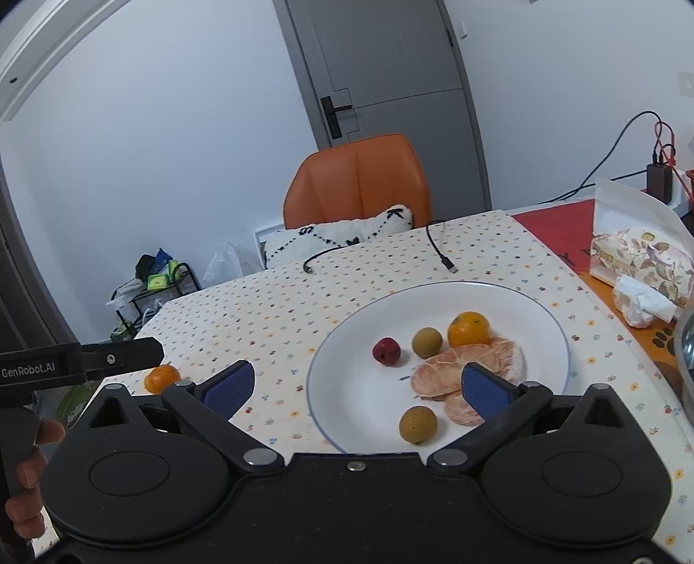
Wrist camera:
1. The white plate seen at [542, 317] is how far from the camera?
approximately 23.8 cm
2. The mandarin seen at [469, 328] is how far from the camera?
approximately 25.4 cm
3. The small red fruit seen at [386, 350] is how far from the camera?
approximately 28.1 cm
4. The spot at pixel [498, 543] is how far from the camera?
approximately 3.3 cm
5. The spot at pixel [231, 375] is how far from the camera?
approximately 10.7 cm
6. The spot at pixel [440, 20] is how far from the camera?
approximately 128.2 cm
